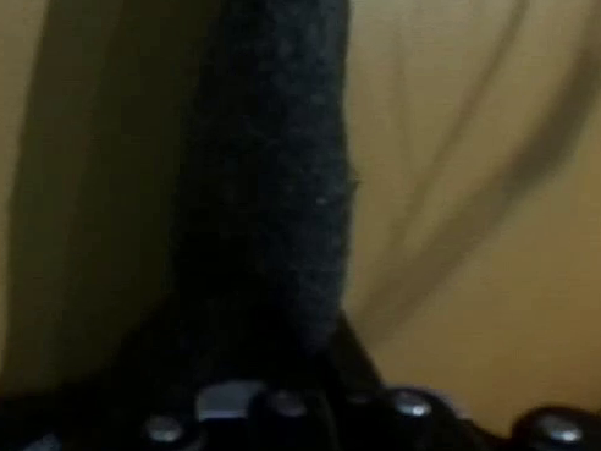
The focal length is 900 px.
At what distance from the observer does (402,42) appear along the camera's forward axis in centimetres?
51.4

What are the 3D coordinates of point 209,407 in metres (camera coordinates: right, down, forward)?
(-0.013, 0.027, 0.131)

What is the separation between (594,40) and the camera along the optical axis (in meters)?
0.59

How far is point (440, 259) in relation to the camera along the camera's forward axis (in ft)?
1.93

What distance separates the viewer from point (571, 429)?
12.6 cm

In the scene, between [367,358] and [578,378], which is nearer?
[367,358]

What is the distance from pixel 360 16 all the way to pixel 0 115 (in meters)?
0.34

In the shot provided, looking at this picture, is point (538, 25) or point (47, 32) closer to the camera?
point (47, 32)

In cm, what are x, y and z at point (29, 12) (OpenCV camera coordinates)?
(-5.5, -4.4, 17.8)

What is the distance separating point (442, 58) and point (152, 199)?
356mm

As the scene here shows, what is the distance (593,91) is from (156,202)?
1.526ft

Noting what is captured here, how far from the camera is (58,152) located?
0.620ft

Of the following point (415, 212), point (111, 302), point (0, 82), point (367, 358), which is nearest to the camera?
point (367, 358)

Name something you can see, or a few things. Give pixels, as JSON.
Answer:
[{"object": "sock", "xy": [280, 77]}]

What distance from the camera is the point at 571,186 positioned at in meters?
0.63

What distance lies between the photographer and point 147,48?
194 mm

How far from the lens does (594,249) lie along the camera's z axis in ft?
2.21

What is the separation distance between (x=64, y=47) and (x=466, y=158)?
41.2cm
